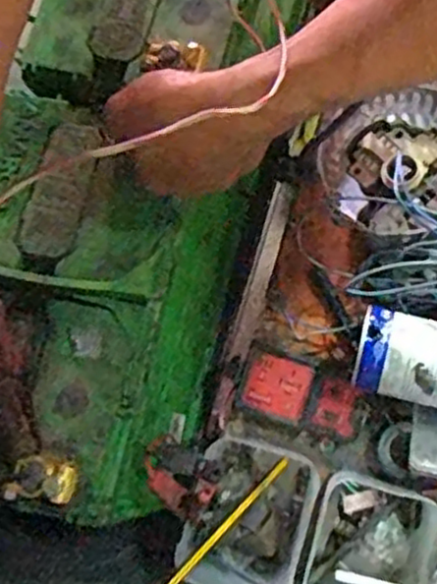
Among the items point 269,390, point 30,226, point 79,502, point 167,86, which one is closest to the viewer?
point 167,86

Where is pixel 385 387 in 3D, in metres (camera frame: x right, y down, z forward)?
(0.127, 0.072, 0.545)

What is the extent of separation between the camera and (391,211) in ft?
1.965

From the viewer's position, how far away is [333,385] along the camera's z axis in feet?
2.008

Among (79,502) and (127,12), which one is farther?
(127,12)

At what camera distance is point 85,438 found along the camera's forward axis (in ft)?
1.651

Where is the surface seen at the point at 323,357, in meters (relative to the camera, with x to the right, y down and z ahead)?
(0.092, 0.055, 0.627)

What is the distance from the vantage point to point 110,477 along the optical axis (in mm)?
517

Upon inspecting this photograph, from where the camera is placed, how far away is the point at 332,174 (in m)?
0.626

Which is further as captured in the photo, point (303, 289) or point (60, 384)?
point (303, 289)

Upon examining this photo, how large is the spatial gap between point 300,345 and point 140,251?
18.2cm

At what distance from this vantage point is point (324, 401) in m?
0.610

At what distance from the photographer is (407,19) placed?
1.044ft

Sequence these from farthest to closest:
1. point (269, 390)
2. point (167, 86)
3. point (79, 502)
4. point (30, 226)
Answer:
point (269, 390)
point (30, 226)
point (79, 502)
point (167, 86)

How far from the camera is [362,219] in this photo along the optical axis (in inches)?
23.90

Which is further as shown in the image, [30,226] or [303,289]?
[303,289]

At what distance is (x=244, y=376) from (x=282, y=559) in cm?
14.9

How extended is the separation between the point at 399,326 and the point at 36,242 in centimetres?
27.6

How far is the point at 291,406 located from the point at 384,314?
0.384 ft

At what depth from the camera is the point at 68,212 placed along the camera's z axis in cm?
54.7

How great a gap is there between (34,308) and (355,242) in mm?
280

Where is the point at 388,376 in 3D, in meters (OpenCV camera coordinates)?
(0.127, 0.062, 0.537)

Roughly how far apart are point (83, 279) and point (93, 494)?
0.144 m
